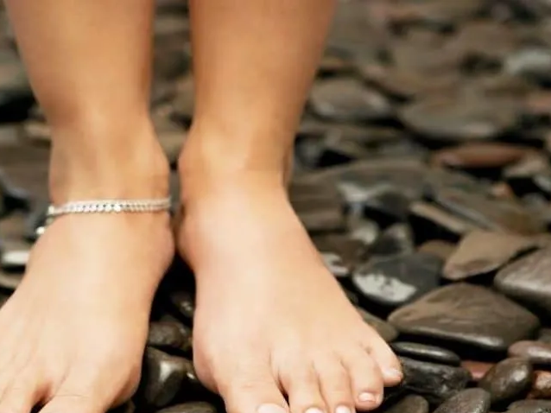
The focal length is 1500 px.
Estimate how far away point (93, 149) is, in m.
0.827
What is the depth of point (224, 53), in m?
0.823
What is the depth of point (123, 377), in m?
0.766
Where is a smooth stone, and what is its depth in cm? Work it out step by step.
Pixel: (466, 319)
Edges: (392, 314), (539, 324)
Size in the image = sqrt((539 - 392)^2 + (324 - 314)^2) = 147 px
True size: about 8.3 cm
Depth = focal length * true size / size in the image = 1500 * 8.3 / 147 = 84.7 cm
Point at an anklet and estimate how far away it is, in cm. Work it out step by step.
Pixel: (105, 208)
Edges: (46, 213), (171, 201)
Size in the image = sqrt((171 - 46)^2 + (213 - 201)^2) = 126 px
True size: about 7.1 cm
Depth = focal length * true size / size in the image = 1500 * 7.1 / 126 = 84.5 cm
